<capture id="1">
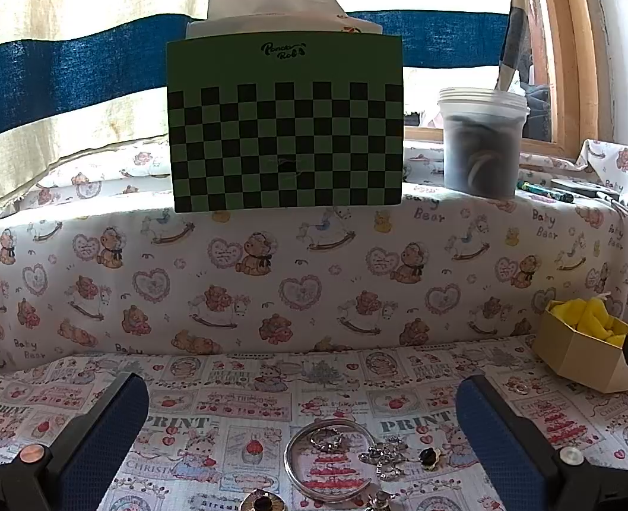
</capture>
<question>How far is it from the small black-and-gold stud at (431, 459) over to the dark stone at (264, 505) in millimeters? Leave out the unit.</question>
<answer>107</answer>
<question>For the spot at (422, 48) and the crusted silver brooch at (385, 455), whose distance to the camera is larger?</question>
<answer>spot at (422, 48)</answer>
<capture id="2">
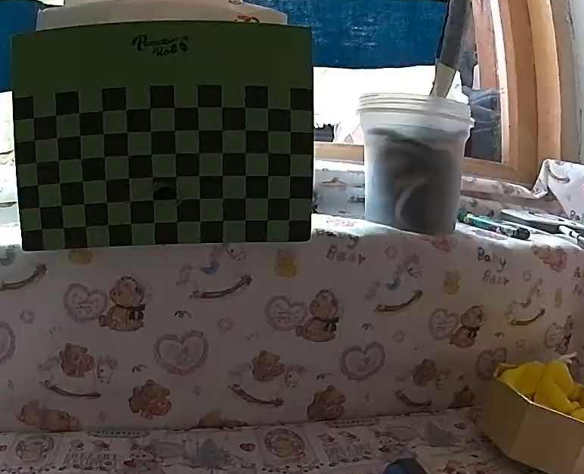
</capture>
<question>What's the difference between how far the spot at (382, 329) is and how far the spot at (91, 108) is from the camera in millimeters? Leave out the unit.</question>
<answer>101</answer>
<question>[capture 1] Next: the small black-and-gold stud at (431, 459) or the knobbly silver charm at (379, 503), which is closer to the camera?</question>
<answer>knobbly silver charm</answer>
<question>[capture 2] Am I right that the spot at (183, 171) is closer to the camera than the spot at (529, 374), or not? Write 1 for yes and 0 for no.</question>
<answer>1</answer>
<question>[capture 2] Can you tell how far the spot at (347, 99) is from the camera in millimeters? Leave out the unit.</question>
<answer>387</answer>
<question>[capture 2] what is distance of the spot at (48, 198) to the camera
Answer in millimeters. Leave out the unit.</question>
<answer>236</answer>
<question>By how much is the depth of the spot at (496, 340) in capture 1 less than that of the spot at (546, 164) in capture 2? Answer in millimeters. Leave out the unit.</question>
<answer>160</answer>
